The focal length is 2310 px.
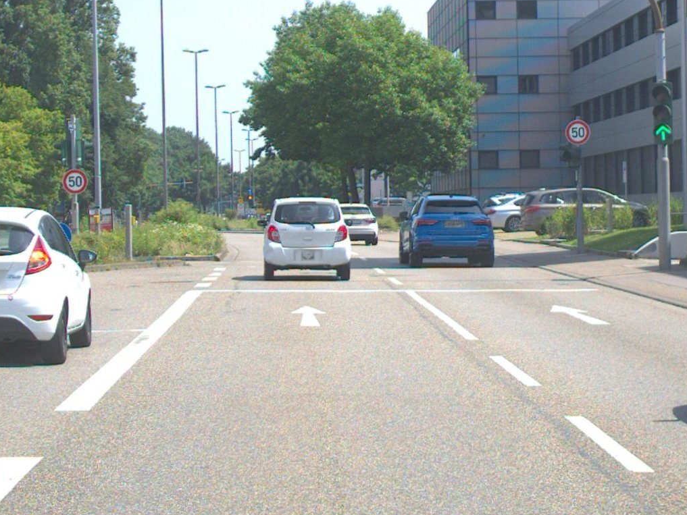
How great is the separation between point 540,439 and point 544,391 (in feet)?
11.1

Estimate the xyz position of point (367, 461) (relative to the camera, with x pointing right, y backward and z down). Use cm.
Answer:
(13, -1316, 115)

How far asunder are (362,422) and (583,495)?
390 centimetres

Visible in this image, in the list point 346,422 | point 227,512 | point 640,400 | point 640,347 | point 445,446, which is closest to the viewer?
point 227,512

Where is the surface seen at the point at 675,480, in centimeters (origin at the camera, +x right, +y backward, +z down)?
(177, -1233, 118)

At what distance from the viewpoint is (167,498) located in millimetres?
11775

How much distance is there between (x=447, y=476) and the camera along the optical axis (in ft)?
41.5

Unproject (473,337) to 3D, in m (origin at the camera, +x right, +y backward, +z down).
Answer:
(1.38, -24.63, 0.85)

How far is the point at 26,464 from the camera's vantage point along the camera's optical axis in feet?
43.0

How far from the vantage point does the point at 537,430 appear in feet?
48.8

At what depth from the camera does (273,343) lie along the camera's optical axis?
78.6 ft

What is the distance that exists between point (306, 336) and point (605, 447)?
11.3m

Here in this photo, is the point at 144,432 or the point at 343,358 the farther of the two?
the point at 343,358

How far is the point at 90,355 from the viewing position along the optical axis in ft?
73.0

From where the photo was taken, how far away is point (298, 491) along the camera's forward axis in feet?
39.0

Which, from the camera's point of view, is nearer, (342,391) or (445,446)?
(445,446)

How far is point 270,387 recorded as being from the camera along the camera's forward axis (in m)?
18.3

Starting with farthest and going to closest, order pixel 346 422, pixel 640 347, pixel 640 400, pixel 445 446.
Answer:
pixel 640 347
pixel 640 400
pixel 346 422
pixel 445 446

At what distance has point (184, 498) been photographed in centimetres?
1184

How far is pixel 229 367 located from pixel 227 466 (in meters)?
7.13

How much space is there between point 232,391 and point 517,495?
6321 millimetres

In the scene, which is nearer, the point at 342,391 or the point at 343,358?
the point at 342,391

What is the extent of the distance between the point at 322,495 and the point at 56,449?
2868mm
